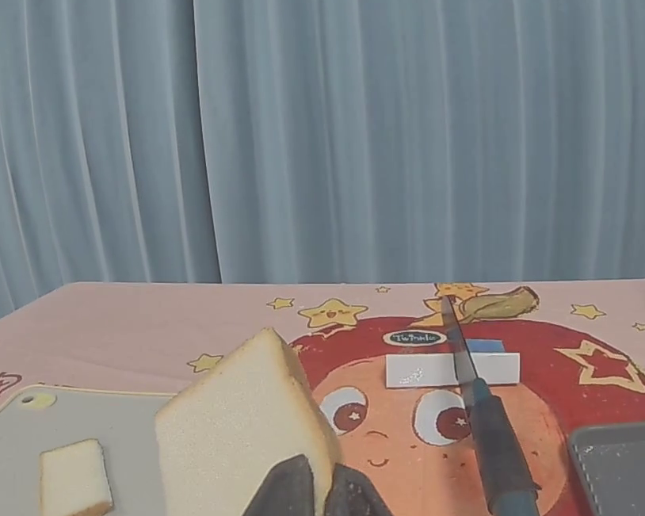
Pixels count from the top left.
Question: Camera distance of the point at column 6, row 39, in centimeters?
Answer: Close to 112.6 cm.

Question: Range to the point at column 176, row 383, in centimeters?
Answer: The camera is 37.4 cm from the point at column 176, row 383.

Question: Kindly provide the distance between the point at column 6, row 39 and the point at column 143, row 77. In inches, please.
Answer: Straight line: 26.3 in.

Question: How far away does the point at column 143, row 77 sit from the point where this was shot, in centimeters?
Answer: 105.6 cm, roughly.

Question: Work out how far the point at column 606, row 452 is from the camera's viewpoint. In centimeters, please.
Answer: Approximately 22.9 cm.

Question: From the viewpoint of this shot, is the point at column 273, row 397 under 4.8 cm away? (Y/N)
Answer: N

